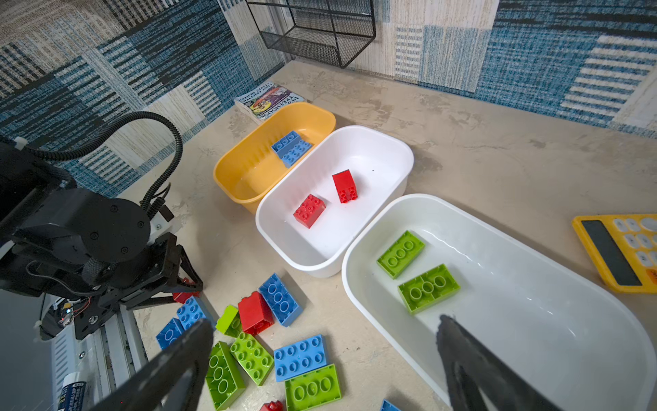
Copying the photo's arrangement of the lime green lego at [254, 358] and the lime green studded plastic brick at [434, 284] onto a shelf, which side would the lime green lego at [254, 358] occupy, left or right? Left
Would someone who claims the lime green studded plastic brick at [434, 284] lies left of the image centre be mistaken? Yes
